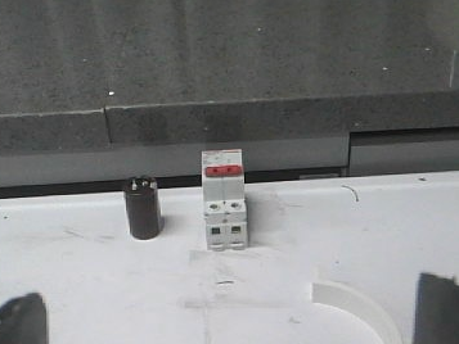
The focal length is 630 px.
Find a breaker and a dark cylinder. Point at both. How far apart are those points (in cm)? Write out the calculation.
Breaker: pixel (223, 172), depth ≈ 52.1 cm
Dark cylinder: pixel (140, 191), depth ≈ 53.8 cm
Offset across the image ≈ 7.2 cm
Depth offset = 53.8 - 52.1 = 1.7 cm
Distance = √(offset across the image² + depth offset²) = √(7.2² + 1.7²) = 7.4 cm
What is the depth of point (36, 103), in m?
0.58
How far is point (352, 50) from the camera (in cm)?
64.0
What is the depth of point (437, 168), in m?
0.63
